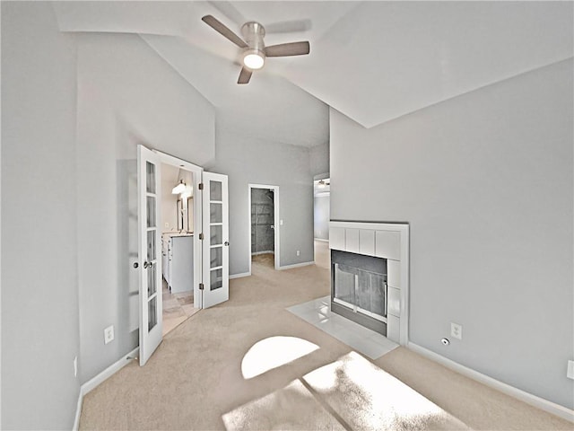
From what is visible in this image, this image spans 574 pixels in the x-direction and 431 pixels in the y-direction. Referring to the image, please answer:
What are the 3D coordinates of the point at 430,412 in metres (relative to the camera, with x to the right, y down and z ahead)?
(0.98, 1.34, 1.62)

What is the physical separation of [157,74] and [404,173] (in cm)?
279

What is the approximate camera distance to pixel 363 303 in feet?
9.54

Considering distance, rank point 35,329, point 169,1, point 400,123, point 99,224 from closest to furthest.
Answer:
point 35,329, point 169,1, point 99,224, point 400,123

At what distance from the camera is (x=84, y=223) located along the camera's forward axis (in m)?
1.80

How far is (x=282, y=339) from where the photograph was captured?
259cm

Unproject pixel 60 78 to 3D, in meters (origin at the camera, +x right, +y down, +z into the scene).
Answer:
(-1.35, -0.82, 1.42)

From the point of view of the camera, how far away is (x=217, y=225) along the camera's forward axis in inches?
147

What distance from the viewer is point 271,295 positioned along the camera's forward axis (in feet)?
13.0

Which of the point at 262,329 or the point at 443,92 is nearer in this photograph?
the point at 443,92

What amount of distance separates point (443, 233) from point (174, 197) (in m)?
5.87

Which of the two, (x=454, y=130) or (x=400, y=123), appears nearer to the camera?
(x=454, y=130)

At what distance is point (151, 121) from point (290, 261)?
4351mm

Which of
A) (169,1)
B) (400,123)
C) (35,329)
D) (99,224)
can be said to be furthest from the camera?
(400,123)

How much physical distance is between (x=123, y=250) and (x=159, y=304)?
2.44 ft

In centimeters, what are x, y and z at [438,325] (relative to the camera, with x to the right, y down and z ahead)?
(140, 102, 220)

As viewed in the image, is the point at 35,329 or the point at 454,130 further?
the point at 454,130

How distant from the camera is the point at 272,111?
4.03m

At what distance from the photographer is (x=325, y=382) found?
193 cm

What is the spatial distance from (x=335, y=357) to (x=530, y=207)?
1965mm

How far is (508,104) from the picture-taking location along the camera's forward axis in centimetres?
178

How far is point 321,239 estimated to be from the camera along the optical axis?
11.7 m

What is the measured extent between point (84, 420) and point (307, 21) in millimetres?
3220
